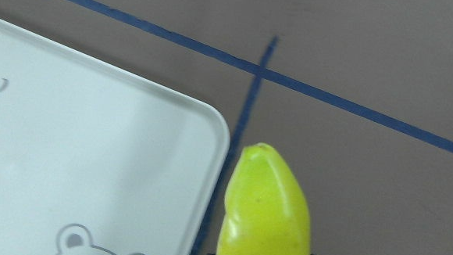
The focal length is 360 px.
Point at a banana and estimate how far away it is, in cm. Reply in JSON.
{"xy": [265, 228], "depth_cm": 14.5}
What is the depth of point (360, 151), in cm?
35.1
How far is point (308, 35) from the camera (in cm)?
36.6
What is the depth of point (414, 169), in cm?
34.7
